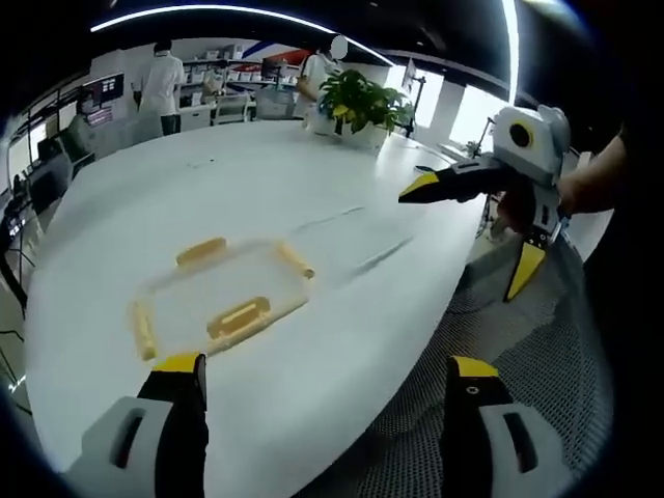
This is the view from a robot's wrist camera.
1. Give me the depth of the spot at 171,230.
The spot at 171,230 is at a depth of 25.9 centimetres.
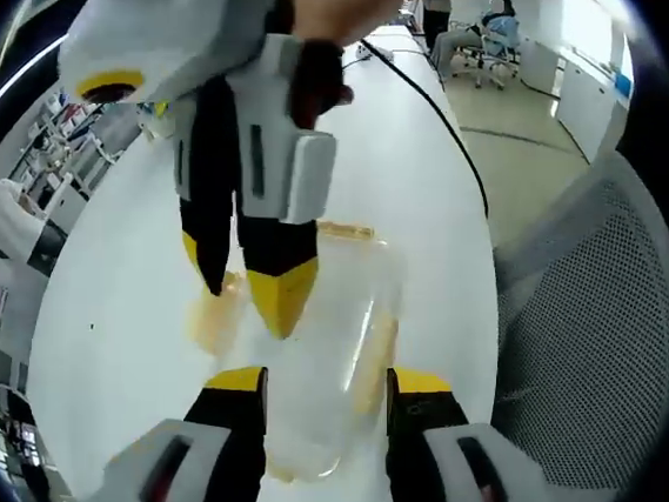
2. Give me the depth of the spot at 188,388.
The spot at 188,388 is at a depth of 21.1 centimetres.
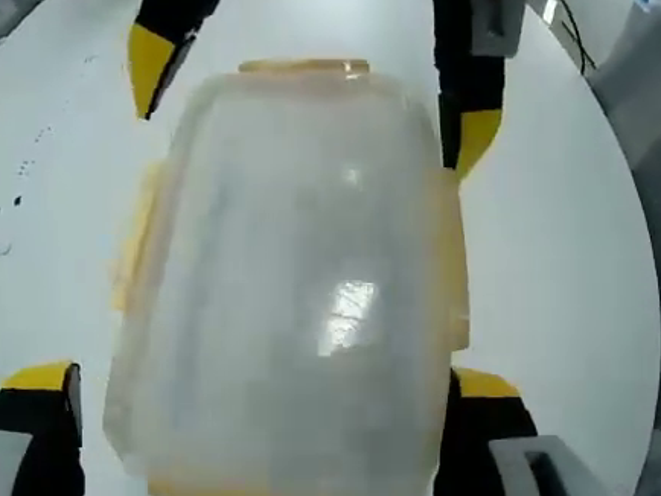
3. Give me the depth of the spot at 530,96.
The spot at 530,96 is at a depth of 23.2 centimetres.
